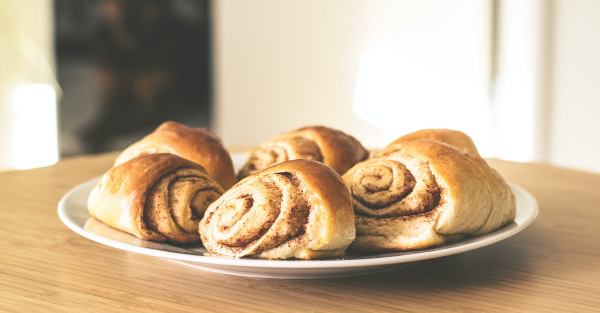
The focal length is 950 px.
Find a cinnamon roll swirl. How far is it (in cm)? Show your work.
Pixel: (425, 196)
Edges: (353, 200), (511, 191)
Size in pixels = sqrt((511 - 353)^2 + (200 - 191)^2) = 158 px
Physical size ≈ 9.1 cm
Distance from the camera = focal length * physical size / size in pixels = 950 * 9.1 / 158 = 54.7 cm
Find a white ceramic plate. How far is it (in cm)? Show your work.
Pixel: (278, 269)
Edges: (62, 219), (526, 226)
Size in pixels = sqrt((526 - 62)^2 + (226 - 219)^2) = 464 px
Physical size ≈ 25.1 cm
Distance from the camera = focal length * physical size / size in pixels = 950 * 25.1 / 464 = 51.4 cm
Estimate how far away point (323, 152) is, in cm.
67.8
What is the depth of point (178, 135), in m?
0.66
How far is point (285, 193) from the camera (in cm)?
51.6
